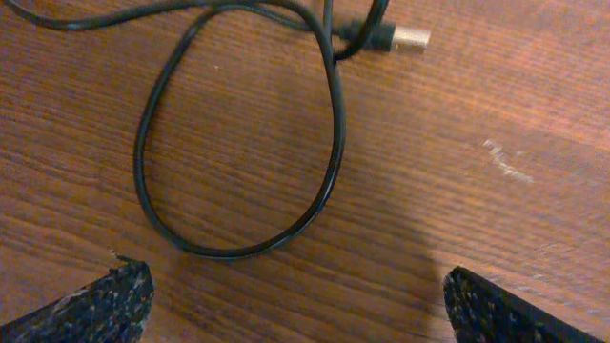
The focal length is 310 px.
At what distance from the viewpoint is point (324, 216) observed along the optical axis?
10.8 centimetres

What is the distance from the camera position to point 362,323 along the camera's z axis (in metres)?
0.10

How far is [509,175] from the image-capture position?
0.11 meters

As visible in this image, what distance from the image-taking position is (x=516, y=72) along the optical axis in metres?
0.12

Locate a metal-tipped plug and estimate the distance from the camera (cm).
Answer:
(405, 38), 12.2 cm

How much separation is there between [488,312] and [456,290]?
0.053 ft

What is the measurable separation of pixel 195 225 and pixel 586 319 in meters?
0.13

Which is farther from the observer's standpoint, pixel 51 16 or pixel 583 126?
pixel 51 16

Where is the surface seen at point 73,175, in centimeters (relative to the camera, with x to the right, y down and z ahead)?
(-8.8, 0.1, 11.6)

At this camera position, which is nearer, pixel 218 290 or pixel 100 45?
pixel 218 290

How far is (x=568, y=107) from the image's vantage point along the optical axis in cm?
11.4

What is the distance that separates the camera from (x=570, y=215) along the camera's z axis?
10.5 centimetres

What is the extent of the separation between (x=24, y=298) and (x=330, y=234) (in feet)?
0.35

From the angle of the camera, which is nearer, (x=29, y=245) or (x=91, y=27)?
(x=29, y=245)

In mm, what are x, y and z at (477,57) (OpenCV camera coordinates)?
(68, -45, 120)

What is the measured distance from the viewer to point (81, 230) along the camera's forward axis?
111 mm

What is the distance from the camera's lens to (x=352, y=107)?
0.387 feet
